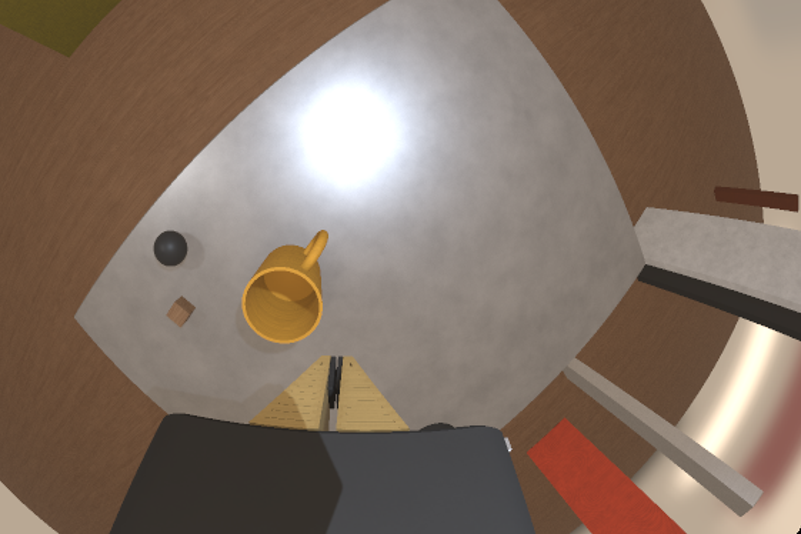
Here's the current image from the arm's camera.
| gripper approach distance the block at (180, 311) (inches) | 7 |
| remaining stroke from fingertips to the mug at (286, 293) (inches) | 9 |
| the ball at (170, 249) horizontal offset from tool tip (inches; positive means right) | -8 |
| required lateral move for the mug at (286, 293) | left |
